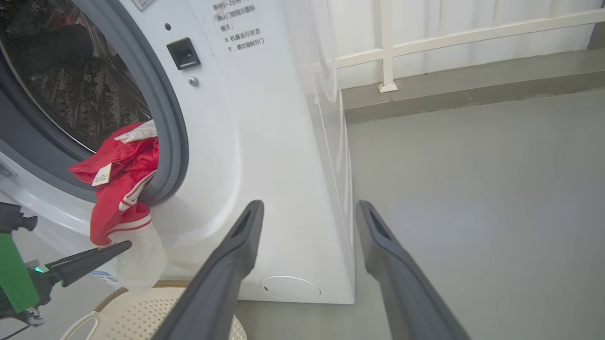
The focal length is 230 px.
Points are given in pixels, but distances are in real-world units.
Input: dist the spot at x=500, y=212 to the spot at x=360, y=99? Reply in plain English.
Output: roughly 58.4 cm
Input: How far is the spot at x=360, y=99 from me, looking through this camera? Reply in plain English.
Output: Maybe 89.1 cm.
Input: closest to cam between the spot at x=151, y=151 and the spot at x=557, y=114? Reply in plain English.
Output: It's the spot at x=151, y=151.
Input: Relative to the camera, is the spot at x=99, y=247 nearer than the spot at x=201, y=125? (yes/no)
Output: No.
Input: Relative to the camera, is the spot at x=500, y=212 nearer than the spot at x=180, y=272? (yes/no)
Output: No.
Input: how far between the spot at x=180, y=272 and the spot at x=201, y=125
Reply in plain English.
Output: Estimated: 30.4 cm.
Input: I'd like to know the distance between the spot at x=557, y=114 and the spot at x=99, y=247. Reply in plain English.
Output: I'd say 112.2 cm.
